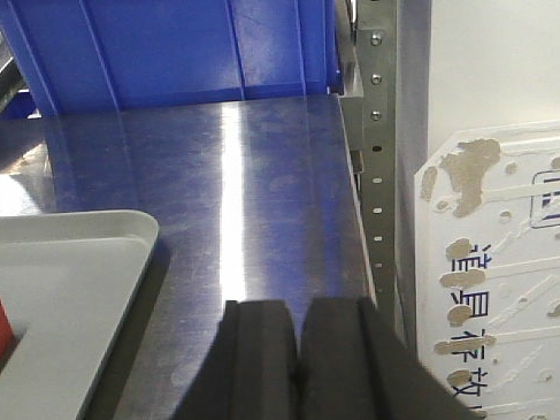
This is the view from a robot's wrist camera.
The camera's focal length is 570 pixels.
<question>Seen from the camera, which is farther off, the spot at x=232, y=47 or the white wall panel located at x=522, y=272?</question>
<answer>white wall panel located at x=522, y=272</answer>
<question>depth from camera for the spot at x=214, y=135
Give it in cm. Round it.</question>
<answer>54</answer>
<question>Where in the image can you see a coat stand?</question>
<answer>no coat stand visible</answer>
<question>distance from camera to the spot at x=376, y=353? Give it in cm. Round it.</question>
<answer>9</answer>
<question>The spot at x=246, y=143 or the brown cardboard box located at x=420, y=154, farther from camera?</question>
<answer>not in this picture</answer>
